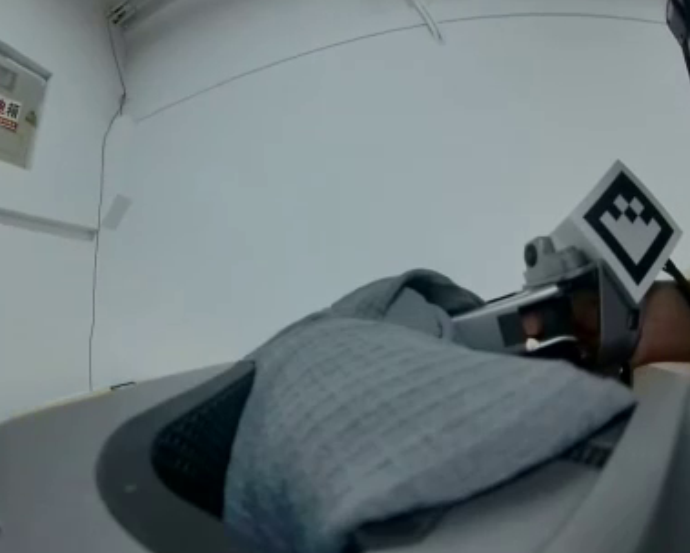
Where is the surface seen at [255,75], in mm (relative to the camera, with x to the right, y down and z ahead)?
(-382, -965, 1046)

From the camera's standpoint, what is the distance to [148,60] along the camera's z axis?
3.489 ft

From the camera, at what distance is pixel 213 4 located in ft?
3.405

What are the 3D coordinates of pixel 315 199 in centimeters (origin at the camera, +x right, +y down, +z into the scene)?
(-10.5, -29.5, 102.3)

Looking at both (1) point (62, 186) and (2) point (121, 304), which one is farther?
(2) point (121, 304)

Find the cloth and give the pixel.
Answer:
(414,422)

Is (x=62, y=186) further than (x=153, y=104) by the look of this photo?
No

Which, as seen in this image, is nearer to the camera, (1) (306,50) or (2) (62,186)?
(2) (62,186)

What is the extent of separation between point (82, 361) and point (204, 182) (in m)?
1.032

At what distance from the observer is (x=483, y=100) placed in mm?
990

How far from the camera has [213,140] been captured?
1049 mm

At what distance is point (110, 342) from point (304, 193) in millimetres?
1204

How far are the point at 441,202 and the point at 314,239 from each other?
0.485 m

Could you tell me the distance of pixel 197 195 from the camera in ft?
3.435

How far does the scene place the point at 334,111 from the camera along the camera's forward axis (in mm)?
1024

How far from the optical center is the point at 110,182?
3.232 feet

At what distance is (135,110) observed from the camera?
106.9 cm

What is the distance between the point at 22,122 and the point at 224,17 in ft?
4.090
